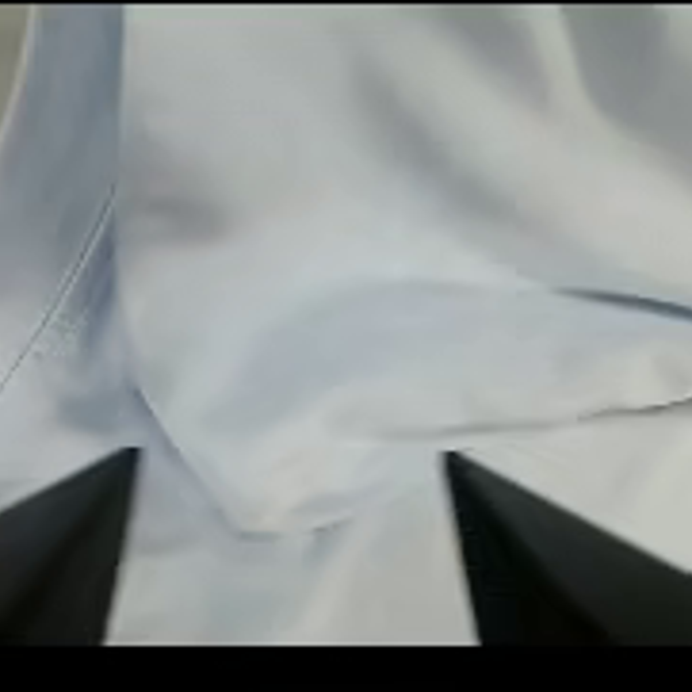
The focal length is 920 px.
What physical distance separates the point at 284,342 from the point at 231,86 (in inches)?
2.53

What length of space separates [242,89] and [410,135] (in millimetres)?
45

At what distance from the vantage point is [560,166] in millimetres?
247

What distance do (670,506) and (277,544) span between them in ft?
0.547

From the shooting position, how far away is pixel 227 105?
0.194 meters

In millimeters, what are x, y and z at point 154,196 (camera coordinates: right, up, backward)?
(-41, 32, -194)

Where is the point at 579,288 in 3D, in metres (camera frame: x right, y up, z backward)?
(0.068, 0.017, -0.272)

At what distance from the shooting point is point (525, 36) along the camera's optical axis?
225 mm

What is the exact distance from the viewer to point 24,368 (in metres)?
0.193

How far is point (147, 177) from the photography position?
0.191 metres

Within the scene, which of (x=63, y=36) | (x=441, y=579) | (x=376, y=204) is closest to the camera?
(x=63, y=36)

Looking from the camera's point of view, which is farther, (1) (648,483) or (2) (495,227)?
(1) (648,483)

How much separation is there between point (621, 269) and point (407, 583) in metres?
0.115

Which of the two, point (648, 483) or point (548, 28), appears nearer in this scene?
point (548, 28)

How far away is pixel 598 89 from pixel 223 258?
0.111 meters

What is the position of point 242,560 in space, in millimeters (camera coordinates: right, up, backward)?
(-28, -58, -247)

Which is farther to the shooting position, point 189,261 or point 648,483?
point 648,483

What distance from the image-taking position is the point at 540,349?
0.275m

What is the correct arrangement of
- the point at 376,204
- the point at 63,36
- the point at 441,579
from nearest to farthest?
the point at 63,36 < the point at 376,204 < the point at 441,579

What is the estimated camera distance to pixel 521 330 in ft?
0.880

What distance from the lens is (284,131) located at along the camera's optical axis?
0.203 meters

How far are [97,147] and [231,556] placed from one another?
11.6 cm

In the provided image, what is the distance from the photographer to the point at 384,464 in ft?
0.850
